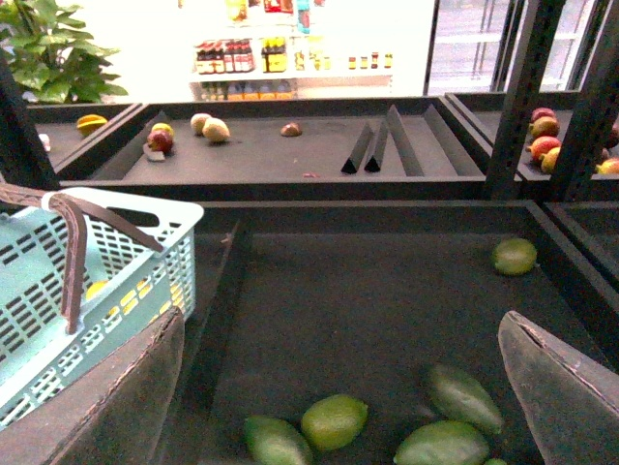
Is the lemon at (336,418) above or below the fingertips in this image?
below
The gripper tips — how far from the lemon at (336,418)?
39.4 cm
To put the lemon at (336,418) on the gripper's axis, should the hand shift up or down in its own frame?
down
